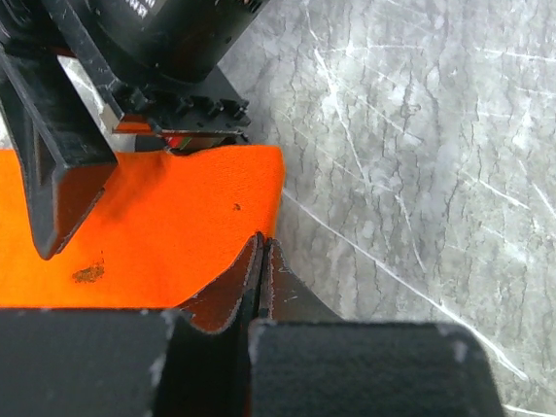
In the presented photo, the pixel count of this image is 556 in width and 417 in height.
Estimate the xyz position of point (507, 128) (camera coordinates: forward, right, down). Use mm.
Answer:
(226, 139, -48)

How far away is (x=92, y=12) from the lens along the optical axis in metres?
0.137

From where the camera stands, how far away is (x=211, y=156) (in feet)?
0.635

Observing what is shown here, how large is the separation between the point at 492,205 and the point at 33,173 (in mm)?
237

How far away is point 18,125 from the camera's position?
6.14 inches

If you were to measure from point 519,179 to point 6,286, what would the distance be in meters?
0.309

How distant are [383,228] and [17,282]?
0.709 feet

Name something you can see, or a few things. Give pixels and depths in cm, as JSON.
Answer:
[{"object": "orange t-shirt", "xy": [147, 228], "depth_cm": 20.9}]

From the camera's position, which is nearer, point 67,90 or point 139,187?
point 67,90

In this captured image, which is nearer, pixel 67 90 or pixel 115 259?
pixel 67 90

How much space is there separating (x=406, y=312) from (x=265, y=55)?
0.587ft

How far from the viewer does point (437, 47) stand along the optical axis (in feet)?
0.779

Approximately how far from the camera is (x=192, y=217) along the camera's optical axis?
199 millimetres

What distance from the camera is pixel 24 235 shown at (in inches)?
8.81

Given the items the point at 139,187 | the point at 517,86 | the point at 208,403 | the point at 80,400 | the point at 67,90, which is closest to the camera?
the point at 80,400

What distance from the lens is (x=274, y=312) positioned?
7.8cm

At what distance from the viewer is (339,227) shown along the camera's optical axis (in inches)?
8.79

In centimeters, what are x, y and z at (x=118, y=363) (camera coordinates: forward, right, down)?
(3.1, -1.3, 1.3)
